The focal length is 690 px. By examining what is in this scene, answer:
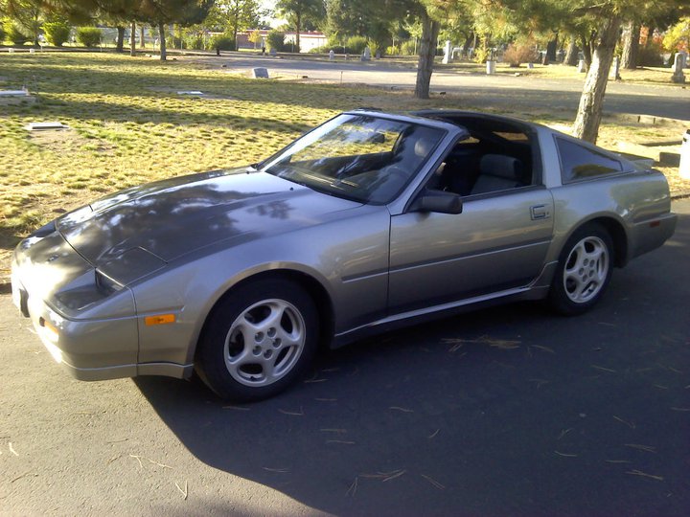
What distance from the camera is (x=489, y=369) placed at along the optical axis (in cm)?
431

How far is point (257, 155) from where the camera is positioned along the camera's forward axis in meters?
11.2

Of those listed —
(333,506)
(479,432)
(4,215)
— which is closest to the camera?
(333,506)

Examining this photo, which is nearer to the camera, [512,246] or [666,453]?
[666,453]

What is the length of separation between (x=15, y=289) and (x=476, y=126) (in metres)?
3.39

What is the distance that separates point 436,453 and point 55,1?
613 cm

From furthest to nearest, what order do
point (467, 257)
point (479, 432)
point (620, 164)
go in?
point (620, 164) → point (467, 257) → point (479, 432)

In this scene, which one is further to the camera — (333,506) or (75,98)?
(75,98)

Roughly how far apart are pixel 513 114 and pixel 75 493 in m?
18.1

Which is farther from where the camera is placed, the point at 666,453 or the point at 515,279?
the point at 515,279

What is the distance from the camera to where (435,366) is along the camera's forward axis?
14.1 ft

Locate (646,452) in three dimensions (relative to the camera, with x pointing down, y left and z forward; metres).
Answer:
(0.97, -1.50, 3.46)

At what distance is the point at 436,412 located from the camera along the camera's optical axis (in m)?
3.78

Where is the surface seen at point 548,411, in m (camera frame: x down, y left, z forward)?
(0.84, -1.12, 3.82)

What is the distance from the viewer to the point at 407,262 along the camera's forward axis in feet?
13.7

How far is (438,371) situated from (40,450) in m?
2.24

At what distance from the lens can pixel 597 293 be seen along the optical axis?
5.30 meters

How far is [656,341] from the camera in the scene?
482cm

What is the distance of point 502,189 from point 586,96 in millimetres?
8313

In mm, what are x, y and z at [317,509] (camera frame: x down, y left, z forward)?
(1071, 116, 2945)

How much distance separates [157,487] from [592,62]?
36.7ft

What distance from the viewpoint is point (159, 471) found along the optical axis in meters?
3.16

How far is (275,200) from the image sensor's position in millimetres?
4219
